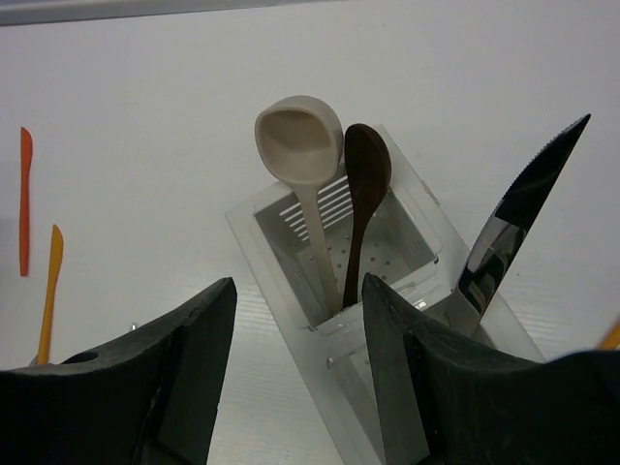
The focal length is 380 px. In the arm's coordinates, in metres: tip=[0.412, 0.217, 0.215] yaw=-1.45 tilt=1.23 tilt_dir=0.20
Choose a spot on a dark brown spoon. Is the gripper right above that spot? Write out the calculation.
Dark brown spoon: at (367, 170)
Where the gripper would land: (352, 330)
Error right in the image ~ 0.027 m
Error up in the image ~ 0.068 m
Image right, in the arm's axes = (cos(yaw), sin(yaw)) = (cos(-1.45), sin(-1.45)) = (0.121, -0.993)
Image up, in the arm's axes = (-sin(yaw), cos(yaw)) = (0.993, 0.121)
Move = error right * image right + error up * image up = 0.027 * (0.121, -0.993) + 0.068 * (0.993, 0.121) = (0.071, -0.019) m
Target = tip + move = (0.412, 0.217) + (0.071, -0.019) = (0.483, 0.198) m
Distance to move = sqrt(0.071**2 + (-0.019)**2) = 0.073 m
Lined up (within 0.02 m)? 0.073 >= 0.02, so no
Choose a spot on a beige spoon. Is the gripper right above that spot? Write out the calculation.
Beige spoon: at (298, 145)
Where the gripper would land: (352, 330)
Error right in the image ~ -0.006 m
Error up in the image ~ 0.079 m
Image right, in the arm's axes = (cos(yaw), sin(yaw)) = (cos(-1.45), sin(-1.45)) = (0.121, -0.993)
Image up, in the arm's axes = (-sin(yaw), cos(yaw)) = (0.993, 0.121)
Move = error right * image right + error up * image up = -0.006 * (0.121, -0.993) + 0.079 * (0.993, 0.121) = (0.078, 0.016) m
Target = tip + move = (0.412, 0.217) + (0.078, 0.016) = (0.490, 0.233) m
Distance to move = sqrt(0.078**2 + 0.016**2) = 0.080 m
Lined up (within 0.02 m)? 0.080 >= 0.02, so no
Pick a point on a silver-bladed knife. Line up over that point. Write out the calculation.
Silver-bladed knife: at (513, 218)
Where the gripper would land: (352, 330)
Error right in the image ~ 0.086 m
Error up in the image ~ 0.025 m
Image right, in the arm's axes = (cos(yaw), sin(yaw)) = (cos(-1.45), sin(-1.45)) = (0.121, -0.993)
Image up, in the arm's axes = (-sin(yaw), cos(yaw)) = (0.993, 0.121)
Move = error right * image right + error up * image up = 0.086 * (0.121, -0.993) + 0.025 * (0.993, 0.121) = (0.035, -0.082) m
Target = tip + move = (0.412, 0.217) + (0.035, -0.082) = (0.447, 0.135) m
Distance to move = sqrt(0.035**2 + (-0.082)**2) = 0.089 m
Lined up before the move (within 0.02 m)? 0.089 >= 0.02, so no
